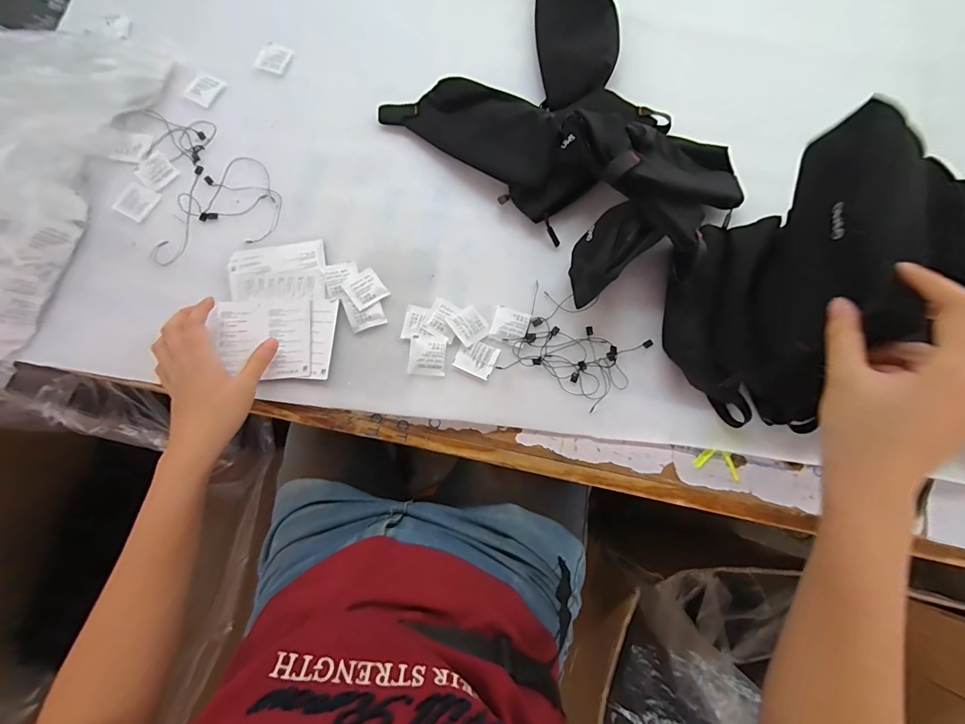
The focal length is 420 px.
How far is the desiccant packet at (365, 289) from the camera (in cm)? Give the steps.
Edges: (355, 273), (376, 303)
True size ≈ 4.2 cm
Apparent size = √((376 − 355)² + (303 − 273)²) = 37 px
Depth = focal length × true size / apparent size = 420 × 4.2 / 37 = 47.7 cm
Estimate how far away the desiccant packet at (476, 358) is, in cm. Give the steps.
Edges: (458, 349), (494, 366)
True size ≈ 4.3 cm
Apparent size = √((494 − 458)² + (366 − 349)²) = 40 px
Depth = focal length × true size / apparent size = 420 × 4.3 / 40 = 45.1 cm
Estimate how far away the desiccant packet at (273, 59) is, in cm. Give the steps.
Edges: (258, 53), (289, 65)
True size ≈ 4.3 cm
Apparent size = √((289 − 258)² + (65 − 53)²) = 33 px
Depth = focal length × true size / apparent size = 420 × 4.3 / 33 = 54.7 cm
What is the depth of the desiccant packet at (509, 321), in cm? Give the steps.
Edges: (492, 320), (527, 331)
True size ≈ 4.1 cm
Apparent size = √((527 − 492)² + (331 − 320)²) = 37 px
Depth = focal length × true size / apparent size = 420 × 4.1 / 37 = 46.5 cm
